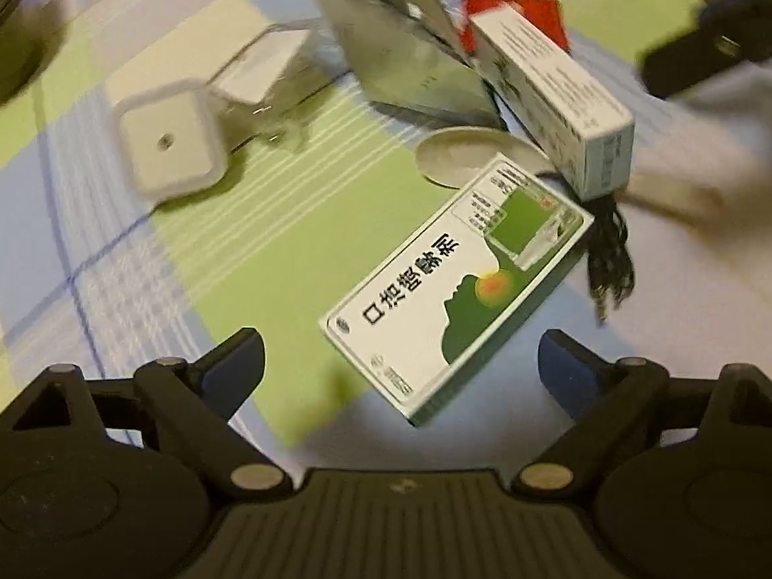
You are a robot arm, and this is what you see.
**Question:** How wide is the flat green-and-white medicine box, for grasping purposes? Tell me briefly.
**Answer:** The flat green-and-white medicine box has a width of 5.4cm.

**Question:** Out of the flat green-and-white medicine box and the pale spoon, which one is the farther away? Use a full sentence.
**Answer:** Ranking the flat green-and-white medicine box and the pale spoon by depth, the farther comes out as the pale spoon.

